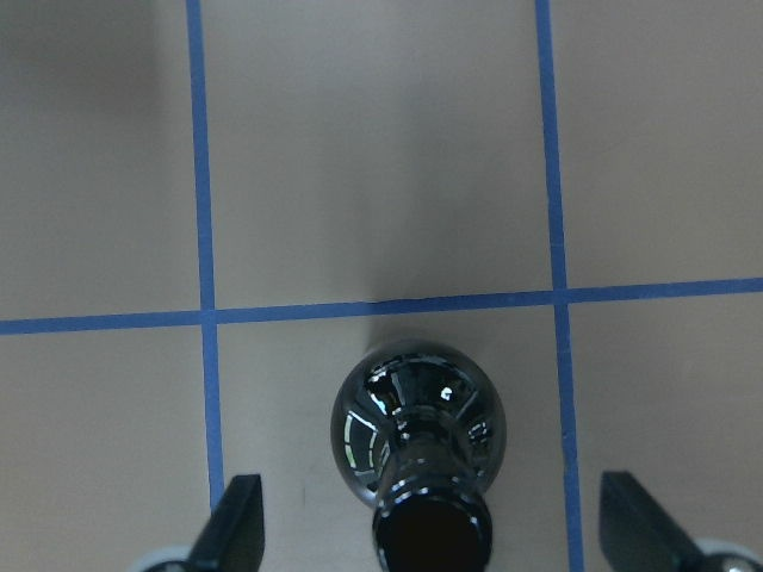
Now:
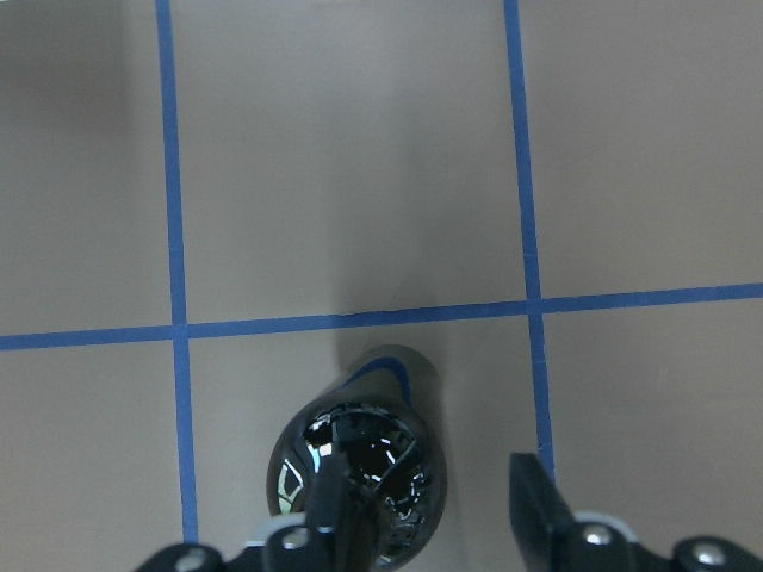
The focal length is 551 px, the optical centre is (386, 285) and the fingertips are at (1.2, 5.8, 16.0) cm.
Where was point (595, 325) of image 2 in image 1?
[621, 316]
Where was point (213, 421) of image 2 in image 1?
[242, 405]
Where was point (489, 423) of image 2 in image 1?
[514, 411]
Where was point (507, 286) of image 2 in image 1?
[534, 276]
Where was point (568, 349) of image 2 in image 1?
[593, 340]
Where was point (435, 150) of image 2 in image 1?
[463, 139]
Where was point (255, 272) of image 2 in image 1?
[284, 258]
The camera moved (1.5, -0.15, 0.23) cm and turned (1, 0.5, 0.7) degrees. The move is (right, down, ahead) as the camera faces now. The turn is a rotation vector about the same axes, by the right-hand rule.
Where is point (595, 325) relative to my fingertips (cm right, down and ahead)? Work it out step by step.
Match in image 1: (621, 316)
Lens distortion: small
With the camera's turn undone = (621, 316) rotated by (-1, -0.5, -0.7) degrees = (616, 323)
Shift in x = 616 - 595 = 21 px
Pixels from centre = 616 - 386 = 230 px
Depth = (focal length * move right - pixels from centre * move ahead) / shift = (551 * 1.5 - 230 * 0.23) / 21 = (826.5 - 52.9) / 21 = 773.6 / 21 = 36.8 cm
Right of the camera = (x - centre x) * depth / focal length = (595 - 386) * 36.8 / 551 = 14.0 cm
Down from the camera = (y - centre y) * depth / focal length = (325 - 285) * 36.8 / 551 = 2.7 cm
From the fingertips = (right, down, depth) - fingertips = (14.0, 2.7, 36.8) - (1.2, 5.8, 16.0) = (12.8, -3.1, 20.8) cm
Between the fingers? no
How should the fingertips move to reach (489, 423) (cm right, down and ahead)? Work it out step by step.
Match in image 1: (514, 411)
Lens distortion: small
With the camera's turn undone = (514, 411) rotated by (-1, -0.5, -0.7) degrees = (511, 419)
Shift in x = 511 - 489 = 22 px
Pixels from centre = 511 - 386 = 125 px
Depth = (focal length * move right - pixels from centre * move ahead) / shift = (551 * 1.5 - 125 * 0.23) / 22 = (826.5 - 28.75) / 22 = 797.75 / 22 = 36.3 cm
Right of the camera = (x - centre x) * depth / focal length = (489 - 386) * 36.3 / 551 = 6.8 cm
Down from the camera = (y - centre y) * depth / focal length = (423 - 285) * 36.3 / 551 = 9.1 cm
From the fingertips = (right, down, depth) - fingertips = (6.8, 9.1, 36.3) - (1.2, 5.8, 16.0) = (5.6, 3.3, 20.3) cm
Between the fingers? no
